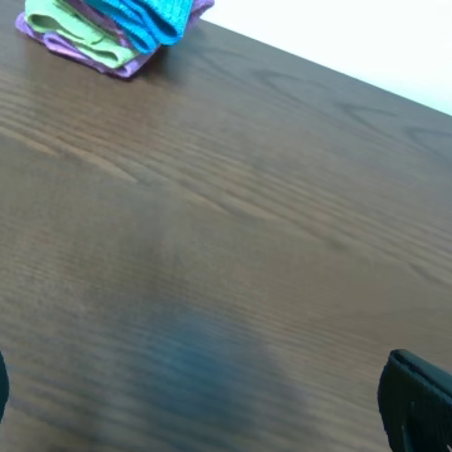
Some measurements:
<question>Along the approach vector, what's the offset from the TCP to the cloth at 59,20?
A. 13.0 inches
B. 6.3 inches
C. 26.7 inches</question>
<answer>A</answer>
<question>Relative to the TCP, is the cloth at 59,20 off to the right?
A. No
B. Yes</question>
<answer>A</answer>
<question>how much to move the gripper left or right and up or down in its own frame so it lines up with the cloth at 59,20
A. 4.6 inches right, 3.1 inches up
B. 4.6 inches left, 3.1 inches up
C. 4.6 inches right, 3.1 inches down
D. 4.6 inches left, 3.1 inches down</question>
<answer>B</answer>
